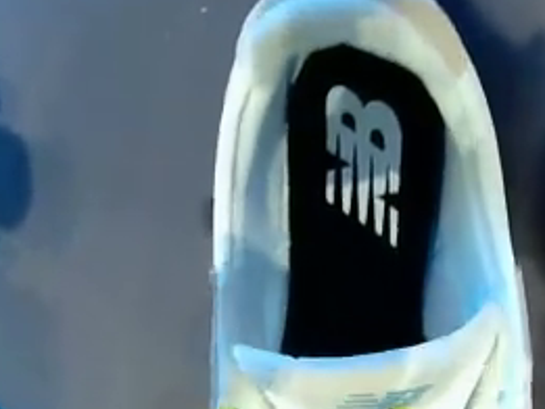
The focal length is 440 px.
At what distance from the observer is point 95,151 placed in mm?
240

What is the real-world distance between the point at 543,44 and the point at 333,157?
121mm

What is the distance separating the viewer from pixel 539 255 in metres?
0.189

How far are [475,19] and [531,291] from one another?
0.137 m

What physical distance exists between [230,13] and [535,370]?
0.248m

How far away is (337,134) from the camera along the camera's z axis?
0.523 ft

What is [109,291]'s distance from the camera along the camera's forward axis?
25.4 centimetres

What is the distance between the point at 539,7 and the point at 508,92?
4.8 centimetres

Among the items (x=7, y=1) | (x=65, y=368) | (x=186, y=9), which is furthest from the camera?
(x=65, y=368)

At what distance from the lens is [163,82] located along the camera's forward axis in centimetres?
22.2

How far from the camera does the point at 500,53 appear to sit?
17.9cm

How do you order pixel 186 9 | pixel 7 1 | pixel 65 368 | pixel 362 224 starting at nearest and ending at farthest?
pixel 362 224, pixel 186 9, pixel 7 1, pixel 65 368

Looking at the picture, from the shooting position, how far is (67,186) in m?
0.249

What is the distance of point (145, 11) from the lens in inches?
8.59

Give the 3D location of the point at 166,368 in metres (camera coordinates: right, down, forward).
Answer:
(-0.067, 0.099, 0.254)

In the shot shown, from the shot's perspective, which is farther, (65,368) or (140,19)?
(65,368)

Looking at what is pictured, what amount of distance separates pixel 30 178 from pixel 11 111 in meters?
0.048

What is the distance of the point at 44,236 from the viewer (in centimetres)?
26.1

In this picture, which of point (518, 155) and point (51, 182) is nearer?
point (518, 155)

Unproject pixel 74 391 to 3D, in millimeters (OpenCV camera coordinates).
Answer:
(-150, 133, 282)

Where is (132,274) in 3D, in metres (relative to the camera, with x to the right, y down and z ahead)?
(-0.082, 0.039, 0.247)

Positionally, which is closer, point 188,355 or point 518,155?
point 518,155

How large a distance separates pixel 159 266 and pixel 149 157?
0.060 meters
